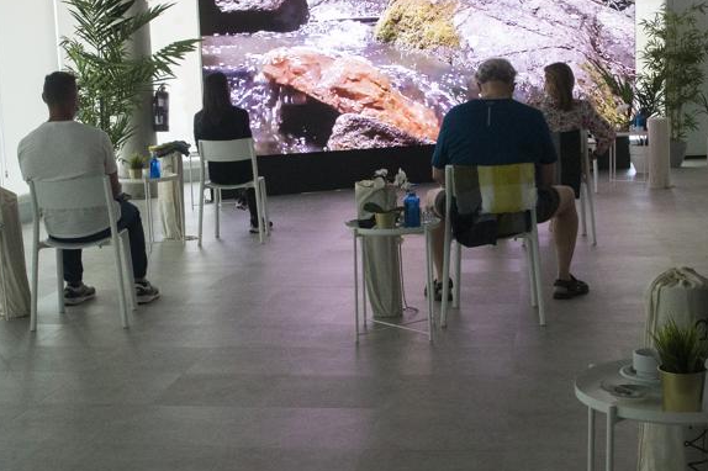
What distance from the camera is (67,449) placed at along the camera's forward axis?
13.5 feet

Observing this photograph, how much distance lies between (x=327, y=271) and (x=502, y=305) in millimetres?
1623

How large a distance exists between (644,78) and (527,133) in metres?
8.48

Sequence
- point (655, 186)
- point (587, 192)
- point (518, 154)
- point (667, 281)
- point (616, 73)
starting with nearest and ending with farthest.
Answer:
1. point (667, 281)
2. point (518, 154)
3. point (587, 192)
4. point (655, 186)
5. point (616, 73)

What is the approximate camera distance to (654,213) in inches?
376

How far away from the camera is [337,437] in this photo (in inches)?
163

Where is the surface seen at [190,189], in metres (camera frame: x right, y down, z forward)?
(-1.82, -0.51, 12.81)

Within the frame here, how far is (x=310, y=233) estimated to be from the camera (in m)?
9.27

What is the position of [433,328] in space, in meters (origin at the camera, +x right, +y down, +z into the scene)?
(0.39, 0.45, 5.60)

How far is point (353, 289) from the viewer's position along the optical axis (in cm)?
669

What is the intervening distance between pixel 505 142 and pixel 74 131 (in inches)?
88.3

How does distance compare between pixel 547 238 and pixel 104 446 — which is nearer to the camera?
pixel 104 446

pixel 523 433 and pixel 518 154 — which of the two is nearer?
pixel 523 433

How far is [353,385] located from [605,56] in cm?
946

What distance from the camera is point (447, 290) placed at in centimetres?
586

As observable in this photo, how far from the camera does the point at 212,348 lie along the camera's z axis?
5.55 m

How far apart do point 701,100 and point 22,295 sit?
9.47m

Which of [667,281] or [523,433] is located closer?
[667,281]

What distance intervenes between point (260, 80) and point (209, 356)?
7.02 m

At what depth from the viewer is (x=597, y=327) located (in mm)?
5630

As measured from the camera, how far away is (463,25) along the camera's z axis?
42.1 feet

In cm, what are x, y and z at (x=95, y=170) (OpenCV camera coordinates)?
(-137, -34, 609)

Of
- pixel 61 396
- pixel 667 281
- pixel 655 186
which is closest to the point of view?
pixel 667 281
